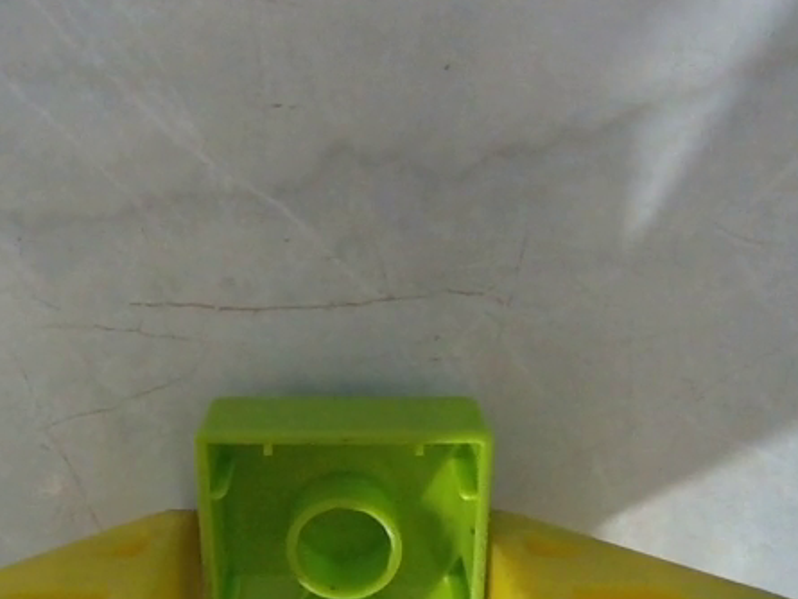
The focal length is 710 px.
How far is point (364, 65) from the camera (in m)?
0.08
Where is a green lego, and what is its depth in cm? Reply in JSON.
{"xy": [343, 513], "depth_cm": 8.1}
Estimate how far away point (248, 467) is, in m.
0.08
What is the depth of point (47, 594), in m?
0.07
